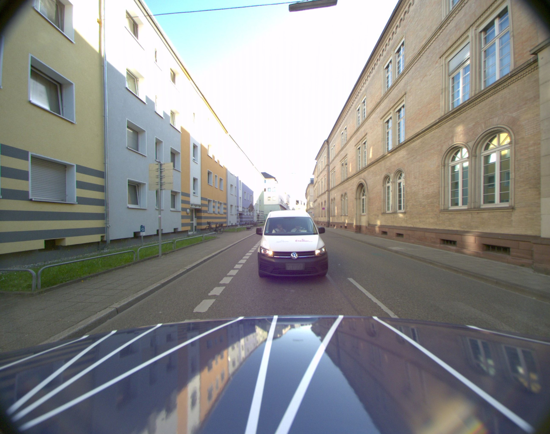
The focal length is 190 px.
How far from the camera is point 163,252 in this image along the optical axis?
8.27 m

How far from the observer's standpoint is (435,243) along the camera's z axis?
9037mm

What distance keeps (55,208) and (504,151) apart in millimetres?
14643

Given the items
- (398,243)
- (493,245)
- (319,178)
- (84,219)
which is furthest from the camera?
(319,178)

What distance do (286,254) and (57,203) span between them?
789cm

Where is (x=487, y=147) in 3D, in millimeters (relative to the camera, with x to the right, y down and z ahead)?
(7664, -2588, 7010)

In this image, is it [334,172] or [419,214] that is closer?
[419,214]

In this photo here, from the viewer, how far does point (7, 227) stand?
16.5 feet

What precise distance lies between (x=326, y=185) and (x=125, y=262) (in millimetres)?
31405

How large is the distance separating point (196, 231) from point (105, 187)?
9.23m

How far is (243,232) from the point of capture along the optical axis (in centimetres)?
2079

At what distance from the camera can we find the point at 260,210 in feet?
157

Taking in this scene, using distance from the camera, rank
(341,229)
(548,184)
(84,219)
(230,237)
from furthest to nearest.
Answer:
(341,229) > (230,237) > (84,219) > (548,184)

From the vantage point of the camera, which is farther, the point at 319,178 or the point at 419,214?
the point at 319,178

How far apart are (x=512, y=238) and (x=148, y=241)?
49.3 ft

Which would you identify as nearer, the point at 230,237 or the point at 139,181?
the point at 139,181

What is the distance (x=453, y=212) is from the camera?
27.6 ft

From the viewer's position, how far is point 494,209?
6.74 metres

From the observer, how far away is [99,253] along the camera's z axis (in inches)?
264

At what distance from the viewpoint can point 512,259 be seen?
5900 millimetres

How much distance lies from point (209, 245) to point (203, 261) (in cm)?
374

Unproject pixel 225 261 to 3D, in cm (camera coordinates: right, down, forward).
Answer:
(-197, 166, 752)

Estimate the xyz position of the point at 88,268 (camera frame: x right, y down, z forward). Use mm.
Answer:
(-5321, 1391, 5482)
